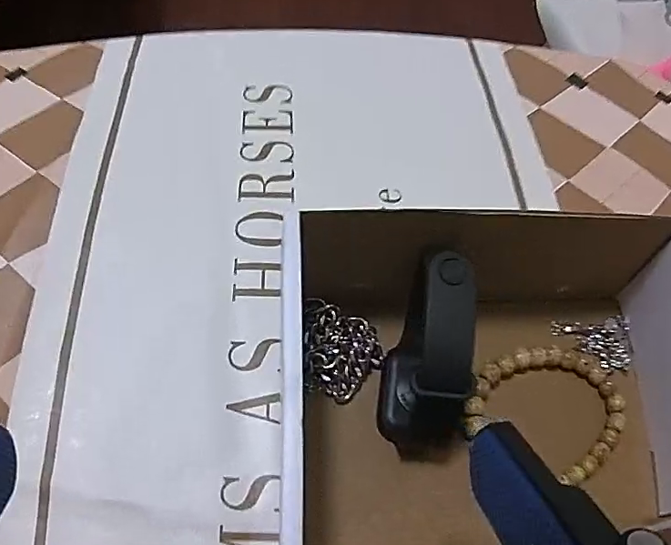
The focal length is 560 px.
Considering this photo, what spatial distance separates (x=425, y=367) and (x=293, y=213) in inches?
2.74

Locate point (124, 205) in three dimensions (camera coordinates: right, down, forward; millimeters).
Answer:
(-107, -35, 269)

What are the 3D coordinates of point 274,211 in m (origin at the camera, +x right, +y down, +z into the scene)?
(-0.030, -0.030, 0.276)

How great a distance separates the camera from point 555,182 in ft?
1.000

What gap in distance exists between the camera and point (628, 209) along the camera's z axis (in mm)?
301

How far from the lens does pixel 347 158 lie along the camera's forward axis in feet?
0.974

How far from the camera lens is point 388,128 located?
12.24 inches

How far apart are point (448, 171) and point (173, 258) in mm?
154

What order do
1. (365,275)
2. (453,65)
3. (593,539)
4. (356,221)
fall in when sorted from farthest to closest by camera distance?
(453,65), (365,275), (356,221), (593,539)

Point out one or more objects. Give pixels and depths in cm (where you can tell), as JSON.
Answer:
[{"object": "wooden bead bracelet", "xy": [594, 383]}, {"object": "black smartwatch", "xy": [432, 363], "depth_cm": 19.1}, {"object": "white lettered runner", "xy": [180, 282], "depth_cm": 25.1}, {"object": "heavy silver chain", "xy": [340, 350]}, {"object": "open cardboard box", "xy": [291, 373], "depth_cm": 16.1}]

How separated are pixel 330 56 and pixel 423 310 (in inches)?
8.25

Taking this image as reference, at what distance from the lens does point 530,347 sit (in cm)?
25.0

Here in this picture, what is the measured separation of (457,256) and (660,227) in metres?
0.099

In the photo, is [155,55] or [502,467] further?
[155,55]

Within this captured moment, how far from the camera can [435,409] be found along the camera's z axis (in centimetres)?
19.3

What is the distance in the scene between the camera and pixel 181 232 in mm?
264

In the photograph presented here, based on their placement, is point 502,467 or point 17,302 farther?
point 17,302

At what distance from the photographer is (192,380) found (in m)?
0.229
